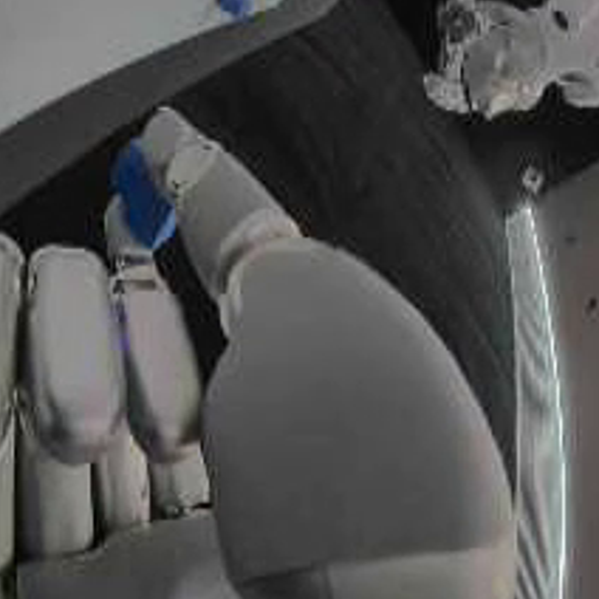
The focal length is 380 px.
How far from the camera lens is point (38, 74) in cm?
13.4

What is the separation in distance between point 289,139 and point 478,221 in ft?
4.753

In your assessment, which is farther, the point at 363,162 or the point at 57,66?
the point at 363,162

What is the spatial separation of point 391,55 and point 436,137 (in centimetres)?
44.3

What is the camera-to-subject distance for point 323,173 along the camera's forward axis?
1137mm

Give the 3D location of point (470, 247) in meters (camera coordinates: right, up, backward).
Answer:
(0.862, 0.203, -1.840)

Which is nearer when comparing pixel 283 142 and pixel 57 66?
pixel 57 66

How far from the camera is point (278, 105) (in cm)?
109.6

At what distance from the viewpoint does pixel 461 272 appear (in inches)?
65.38

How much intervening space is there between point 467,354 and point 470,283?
0.345m

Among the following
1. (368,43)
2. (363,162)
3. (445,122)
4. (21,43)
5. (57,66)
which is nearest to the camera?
(21,43)

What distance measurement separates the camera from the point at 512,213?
8.726 ft

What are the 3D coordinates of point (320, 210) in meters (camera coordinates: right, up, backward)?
(0.063, 0.201, -1.072)

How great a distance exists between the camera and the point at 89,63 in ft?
0.544

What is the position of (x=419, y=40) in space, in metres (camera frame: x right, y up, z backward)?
(0.914, 1.443, -2.461)

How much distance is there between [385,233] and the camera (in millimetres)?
1280

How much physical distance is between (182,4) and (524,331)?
218.4 cm

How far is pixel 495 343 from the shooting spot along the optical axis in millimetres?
1741

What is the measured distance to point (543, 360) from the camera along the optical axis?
174.9cm

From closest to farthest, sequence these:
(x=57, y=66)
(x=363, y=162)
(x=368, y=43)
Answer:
(x=57, y=66), (x=363, y=162), (x=368, y=43)

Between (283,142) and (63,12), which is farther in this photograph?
(283,142)

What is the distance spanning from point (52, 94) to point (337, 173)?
108.9 centimetres

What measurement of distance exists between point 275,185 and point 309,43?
27.23 inches
